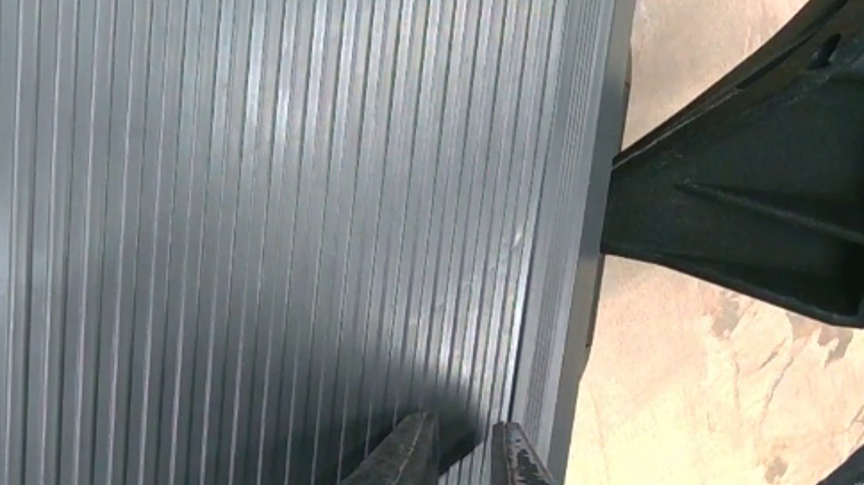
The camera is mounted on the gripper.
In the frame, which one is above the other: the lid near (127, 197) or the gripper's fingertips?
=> In the frame, the lid near (127, 197) is above the gripper's fingertips.
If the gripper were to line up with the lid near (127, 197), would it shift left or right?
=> The lid near (127, 197)? left.
